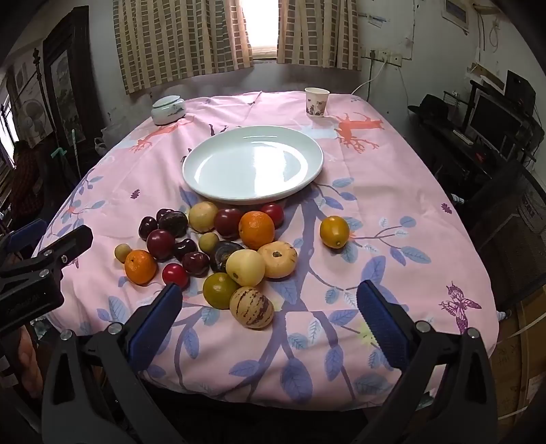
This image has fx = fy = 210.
range the spot at (336, 210) to the spot at (214, 99) (inches): 29
Distance (the spot at (310, 67), the spot at (431, 266)) (inches): 49
the spot at (390, 319) depth (from camera) (inches): 3
camera proximity the spot at (399, 127) vs the spot at (431, 266): spot at (431, 266)
the spot at (214, 99) depth value (inches): 29
distance the spot at (399, 127) to the spot at (390, 319) (inches): 60
the spot at (266, 308)/the spot at (310, 67) closer to camera: spot at (266, 308)
